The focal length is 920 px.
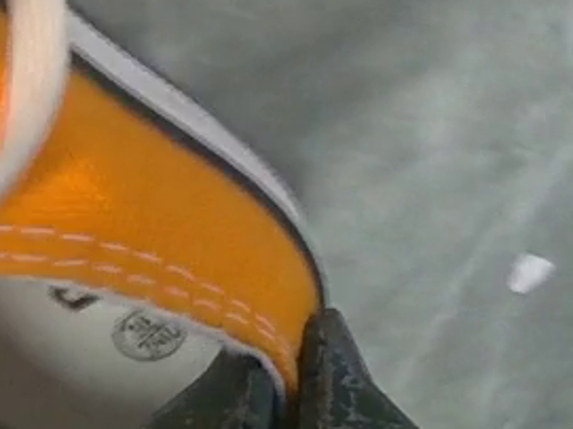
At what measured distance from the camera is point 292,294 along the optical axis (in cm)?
13.6

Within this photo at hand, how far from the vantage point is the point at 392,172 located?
17.8 cm

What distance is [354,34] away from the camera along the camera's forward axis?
16.0 cm

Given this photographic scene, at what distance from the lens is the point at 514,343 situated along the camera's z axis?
213mm

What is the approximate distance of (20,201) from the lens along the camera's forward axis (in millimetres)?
116

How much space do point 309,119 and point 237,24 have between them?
0.077 ft

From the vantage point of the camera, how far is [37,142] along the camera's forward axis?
11.6 centimetres

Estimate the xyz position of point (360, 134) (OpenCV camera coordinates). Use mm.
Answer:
(14, -15, 171)

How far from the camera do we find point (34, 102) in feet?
0.383

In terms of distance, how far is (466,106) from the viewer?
6.82 inches

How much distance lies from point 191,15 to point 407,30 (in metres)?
0.038

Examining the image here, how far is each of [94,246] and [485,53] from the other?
0.085 metres

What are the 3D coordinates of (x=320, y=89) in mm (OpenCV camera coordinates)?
(6, -22, 164)

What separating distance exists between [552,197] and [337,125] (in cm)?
5.3

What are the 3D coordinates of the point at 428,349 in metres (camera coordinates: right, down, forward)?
(0.033, 0.031, 0.208)

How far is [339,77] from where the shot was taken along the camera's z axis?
164 mm

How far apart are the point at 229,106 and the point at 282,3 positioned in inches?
0.82

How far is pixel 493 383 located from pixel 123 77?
121 millimetres
